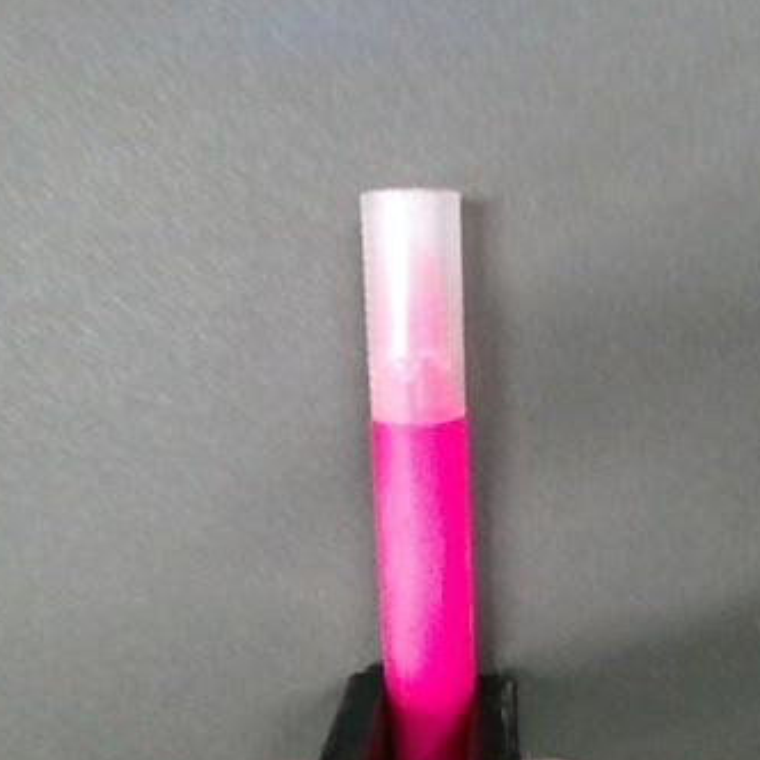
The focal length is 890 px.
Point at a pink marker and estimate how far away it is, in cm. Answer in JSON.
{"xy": [420, 561], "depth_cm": 14.0}
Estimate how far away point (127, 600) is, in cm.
16.2
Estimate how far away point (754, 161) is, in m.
0.146
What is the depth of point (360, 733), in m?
0.139
